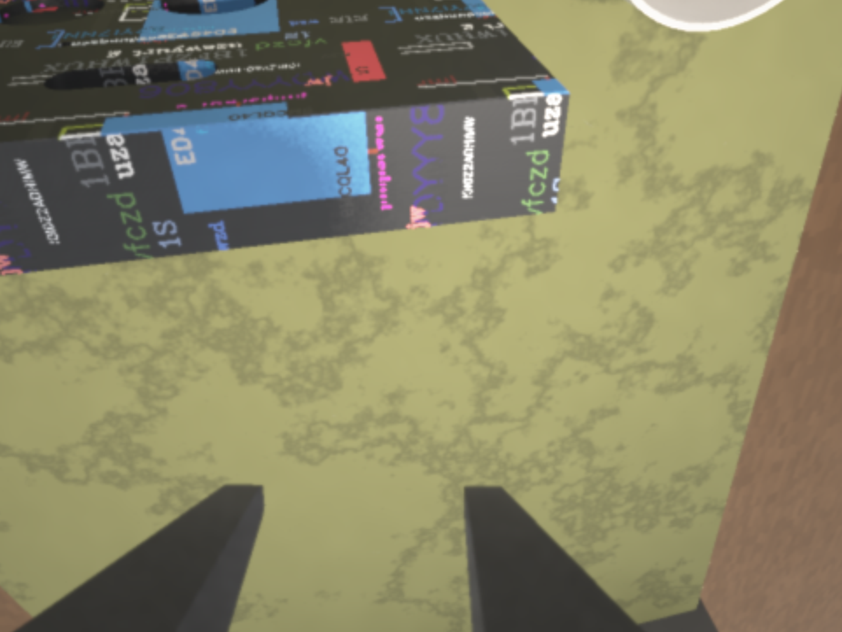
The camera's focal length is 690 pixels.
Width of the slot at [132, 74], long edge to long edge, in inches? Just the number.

0.7

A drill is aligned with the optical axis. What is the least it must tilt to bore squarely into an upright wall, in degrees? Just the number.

50

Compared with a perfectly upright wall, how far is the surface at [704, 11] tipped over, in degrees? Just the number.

1

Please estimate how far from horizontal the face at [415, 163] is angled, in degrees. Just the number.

0

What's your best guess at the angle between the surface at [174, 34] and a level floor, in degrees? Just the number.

90

